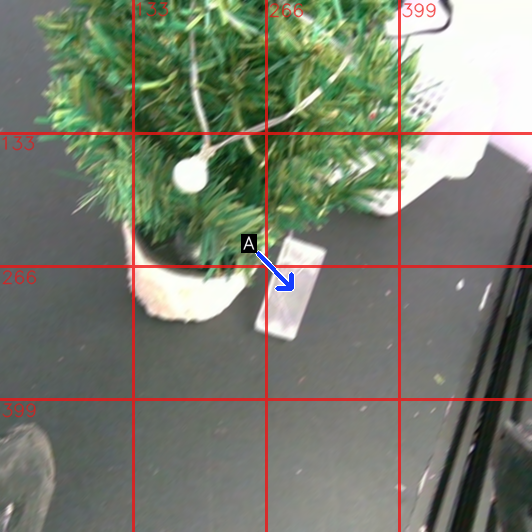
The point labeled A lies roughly 282 mm from the fingertips.
